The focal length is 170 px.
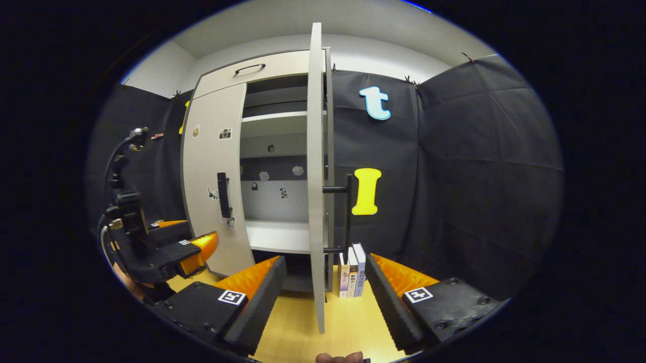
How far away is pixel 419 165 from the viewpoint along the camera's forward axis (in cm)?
82.9

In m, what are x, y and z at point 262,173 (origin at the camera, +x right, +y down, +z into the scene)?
(-0.271, -0.059, 0.678)

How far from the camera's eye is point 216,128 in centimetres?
37.2

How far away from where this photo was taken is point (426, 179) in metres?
0.782

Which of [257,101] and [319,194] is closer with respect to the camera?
[319,194]

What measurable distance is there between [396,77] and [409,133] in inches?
18.71

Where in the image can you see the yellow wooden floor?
[298,327]

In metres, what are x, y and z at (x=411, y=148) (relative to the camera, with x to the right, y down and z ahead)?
(0.504, -0.243, 0.817)

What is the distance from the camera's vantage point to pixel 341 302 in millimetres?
436

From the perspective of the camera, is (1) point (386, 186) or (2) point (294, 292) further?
(1) point (386, 186)

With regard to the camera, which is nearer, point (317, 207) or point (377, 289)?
point (377, 289)

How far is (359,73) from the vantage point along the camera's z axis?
0.748 m

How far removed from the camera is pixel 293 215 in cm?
70.6

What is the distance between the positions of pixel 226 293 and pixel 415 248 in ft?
3.433

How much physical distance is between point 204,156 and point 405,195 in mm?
967

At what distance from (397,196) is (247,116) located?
919 mm

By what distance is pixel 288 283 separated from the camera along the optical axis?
514mm

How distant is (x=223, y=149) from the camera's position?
15.05 inches
